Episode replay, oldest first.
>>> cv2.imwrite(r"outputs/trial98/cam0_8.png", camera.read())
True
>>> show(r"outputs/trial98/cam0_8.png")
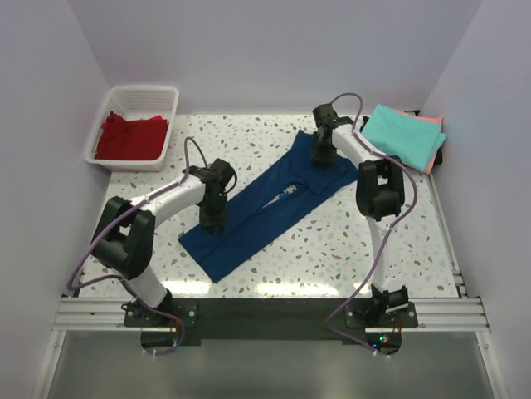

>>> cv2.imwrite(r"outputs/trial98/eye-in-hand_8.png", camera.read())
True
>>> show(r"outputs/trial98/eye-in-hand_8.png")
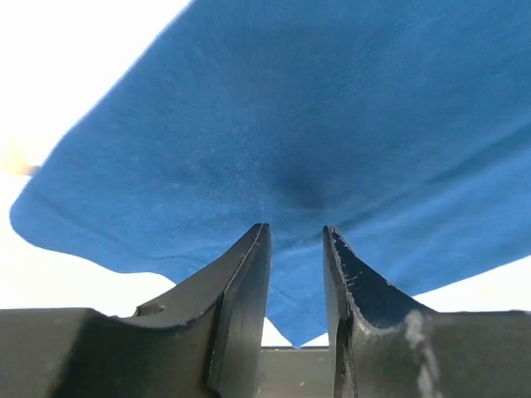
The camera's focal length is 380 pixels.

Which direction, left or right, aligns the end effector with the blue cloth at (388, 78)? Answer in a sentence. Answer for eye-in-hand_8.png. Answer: Pretty sure it's right.
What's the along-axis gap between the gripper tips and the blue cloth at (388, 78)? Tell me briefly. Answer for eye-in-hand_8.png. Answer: The blue cloth at (388, 78): 2.4 cm.
